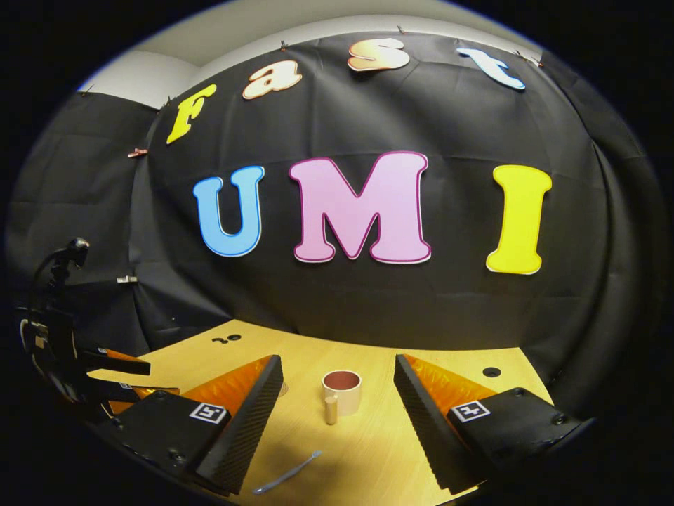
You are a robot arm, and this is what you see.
Could you tell me how far apart the point at x=281, y=135 and the point at x=522, y=318 really are (inches)?

~36.4 in

Camera-to-point at x=144, y=253 range (inches)?

~28.8 in

From this vantage point, how far off is the point at x=192, y=360 (inches)?

~20.0 in

